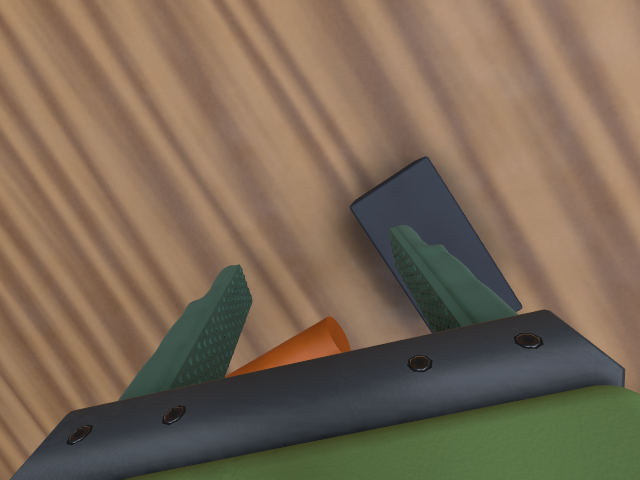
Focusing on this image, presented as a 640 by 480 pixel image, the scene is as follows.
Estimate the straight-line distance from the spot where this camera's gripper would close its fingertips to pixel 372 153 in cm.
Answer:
12.7

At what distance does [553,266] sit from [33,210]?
0.472m

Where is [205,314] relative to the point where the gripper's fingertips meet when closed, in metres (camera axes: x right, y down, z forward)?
(-0.045, 0.016, -0.051)

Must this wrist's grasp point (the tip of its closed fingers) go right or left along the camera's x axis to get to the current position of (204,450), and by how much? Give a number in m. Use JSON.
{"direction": "left", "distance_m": 0.019}

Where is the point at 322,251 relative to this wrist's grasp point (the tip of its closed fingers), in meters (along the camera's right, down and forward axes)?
(0.003, -0.004, 0.106)

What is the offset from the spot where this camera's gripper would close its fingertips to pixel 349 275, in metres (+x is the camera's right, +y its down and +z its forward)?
(0.026, 0.017, 0.107)

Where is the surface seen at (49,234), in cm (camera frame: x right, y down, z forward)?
(-26.7, -0.5, 33.1)

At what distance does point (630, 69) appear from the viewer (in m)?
0.234

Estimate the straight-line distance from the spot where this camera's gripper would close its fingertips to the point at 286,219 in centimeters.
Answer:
11.4

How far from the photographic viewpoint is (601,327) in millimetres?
268

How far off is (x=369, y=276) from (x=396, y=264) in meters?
0.114

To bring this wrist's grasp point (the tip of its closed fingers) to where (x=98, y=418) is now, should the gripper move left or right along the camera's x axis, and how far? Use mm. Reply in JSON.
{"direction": "left", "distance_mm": 47}

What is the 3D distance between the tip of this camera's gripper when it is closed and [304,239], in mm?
109

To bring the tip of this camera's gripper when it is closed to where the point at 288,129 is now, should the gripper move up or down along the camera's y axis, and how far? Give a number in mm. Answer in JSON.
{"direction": "up", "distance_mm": 106}

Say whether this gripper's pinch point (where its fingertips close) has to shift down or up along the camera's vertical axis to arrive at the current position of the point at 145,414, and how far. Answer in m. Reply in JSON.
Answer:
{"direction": "down", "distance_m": 0.022}

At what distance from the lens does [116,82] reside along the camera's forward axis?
0.292m

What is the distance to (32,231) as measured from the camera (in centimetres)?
33.3

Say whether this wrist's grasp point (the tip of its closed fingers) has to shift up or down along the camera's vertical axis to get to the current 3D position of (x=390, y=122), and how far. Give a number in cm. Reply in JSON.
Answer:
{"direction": "up", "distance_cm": 10.7}

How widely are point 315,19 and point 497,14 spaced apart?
5.21 inches

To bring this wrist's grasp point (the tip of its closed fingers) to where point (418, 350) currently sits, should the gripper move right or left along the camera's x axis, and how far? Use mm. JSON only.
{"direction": "right", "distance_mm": 21}
